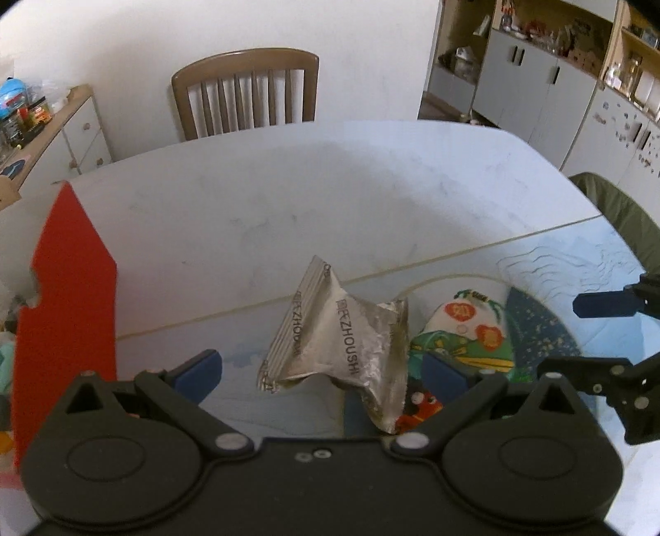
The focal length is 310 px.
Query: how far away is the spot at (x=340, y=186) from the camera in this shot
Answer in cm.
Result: It's about 33.1 centimetres away.
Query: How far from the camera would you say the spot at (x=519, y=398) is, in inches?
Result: 3.0 inches from the camera.
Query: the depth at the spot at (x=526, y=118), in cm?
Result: That's 160.8 centimetres.
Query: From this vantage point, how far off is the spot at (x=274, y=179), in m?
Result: Roughly 0.334 metres from the viewpoint.
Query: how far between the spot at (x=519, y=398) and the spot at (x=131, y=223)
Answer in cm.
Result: ~35.9 centimetres
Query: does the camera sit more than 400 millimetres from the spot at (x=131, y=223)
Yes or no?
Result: no
